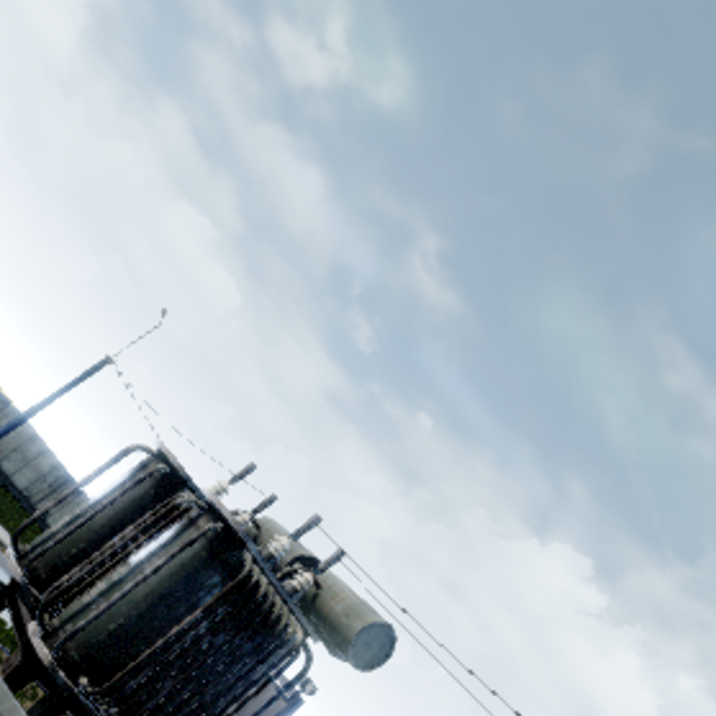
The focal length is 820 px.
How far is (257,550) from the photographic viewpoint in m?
10.8

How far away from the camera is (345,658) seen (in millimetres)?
11919

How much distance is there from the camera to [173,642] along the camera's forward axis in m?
10.6

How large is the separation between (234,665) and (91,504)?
12.4ft

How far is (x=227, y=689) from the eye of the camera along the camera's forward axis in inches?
414

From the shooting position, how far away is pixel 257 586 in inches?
436

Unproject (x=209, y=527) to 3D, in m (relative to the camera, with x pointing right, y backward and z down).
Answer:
(-1.93, -10.45, 2.19)

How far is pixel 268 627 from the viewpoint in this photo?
11278 millimetres

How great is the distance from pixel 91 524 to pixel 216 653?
3347mm

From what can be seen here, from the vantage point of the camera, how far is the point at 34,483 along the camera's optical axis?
5011cm

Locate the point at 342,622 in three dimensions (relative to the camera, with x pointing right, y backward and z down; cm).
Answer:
(-25, -1198, 391)

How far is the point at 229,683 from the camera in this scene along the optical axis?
11149mm

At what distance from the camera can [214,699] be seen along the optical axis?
412 inches

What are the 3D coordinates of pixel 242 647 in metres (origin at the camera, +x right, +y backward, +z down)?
(-1.51, -10.46, 3.75)
